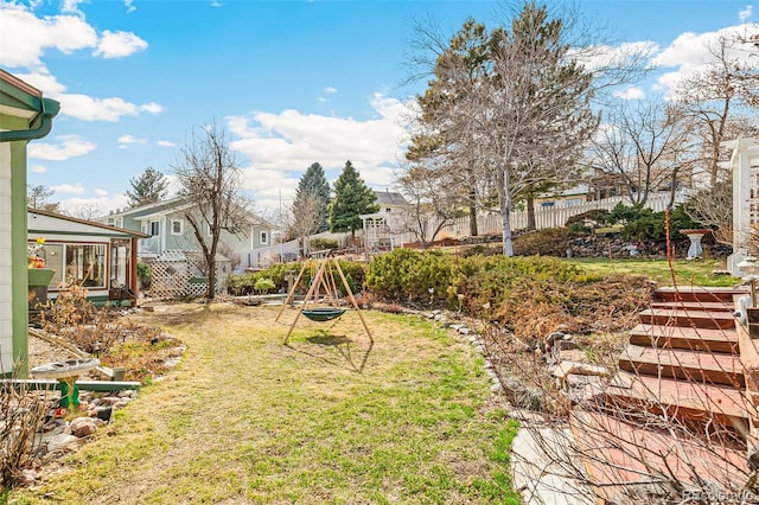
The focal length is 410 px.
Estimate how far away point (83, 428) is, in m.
3.69
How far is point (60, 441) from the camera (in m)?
3.44
